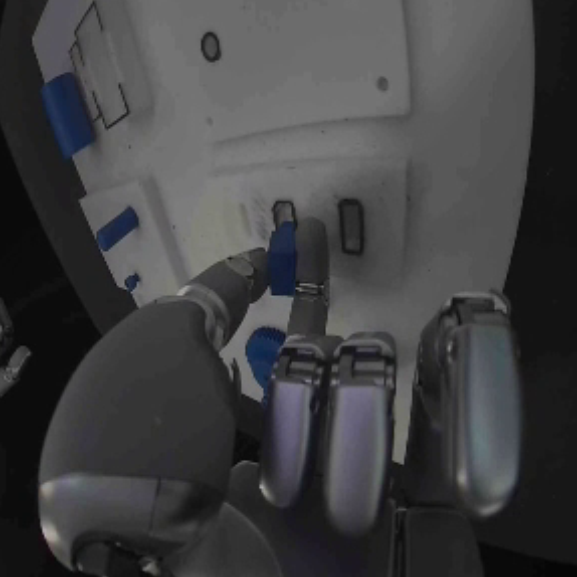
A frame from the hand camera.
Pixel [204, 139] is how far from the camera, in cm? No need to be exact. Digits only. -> 15
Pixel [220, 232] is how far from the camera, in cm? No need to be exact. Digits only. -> 18
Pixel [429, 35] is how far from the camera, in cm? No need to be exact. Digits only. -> 8
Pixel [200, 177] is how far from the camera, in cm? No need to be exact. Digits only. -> 18
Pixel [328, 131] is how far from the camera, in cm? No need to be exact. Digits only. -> 12
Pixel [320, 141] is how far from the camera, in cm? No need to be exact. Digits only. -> 13
